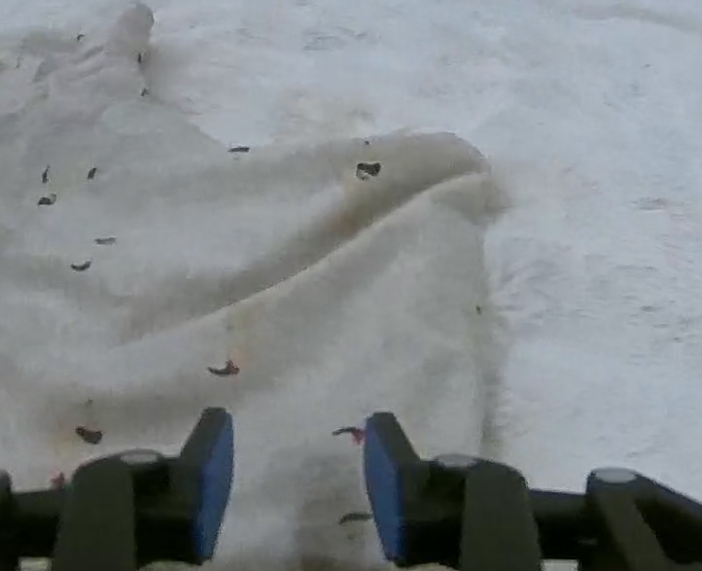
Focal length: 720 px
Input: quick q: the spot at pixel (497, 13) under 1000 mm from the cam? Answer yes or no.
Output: Yes.
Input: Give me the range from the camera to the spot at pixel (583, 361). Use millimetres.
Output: 218 mm.
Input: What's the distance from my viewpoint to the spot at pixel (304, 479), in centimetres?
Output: 16.0 cm.
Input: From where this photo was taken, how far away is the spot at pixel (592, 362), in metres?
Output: 0.217 m.
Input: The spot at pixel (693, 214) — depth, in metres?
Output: 0.280 m.
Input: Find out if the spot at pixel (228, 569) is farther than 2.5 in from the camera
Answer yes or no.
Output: Yes.
